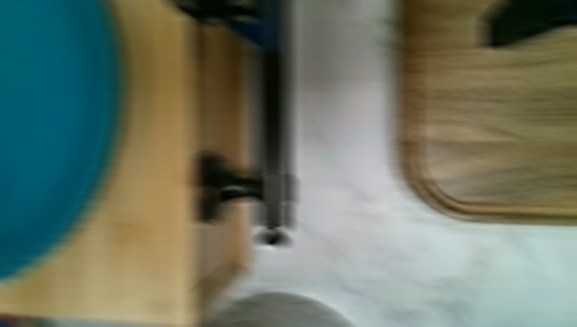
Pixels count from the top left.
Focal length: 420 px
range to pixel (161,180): 25.1 centimeters
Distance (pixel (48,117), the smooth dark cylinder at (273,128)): 14.0 centimeters
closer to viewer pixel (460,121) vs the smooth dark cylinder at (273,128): the smooth dark cylinder at (273,128)
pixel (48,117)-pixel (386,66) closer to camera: pixel (48,117)
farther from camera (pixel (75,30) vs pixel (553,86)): pixel (553,86)
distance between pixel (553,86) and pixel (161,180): 29.6 centimeters
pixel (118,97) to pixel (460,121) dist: 25.2 centimeters
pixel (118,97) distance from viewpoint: 25.4 centimeters
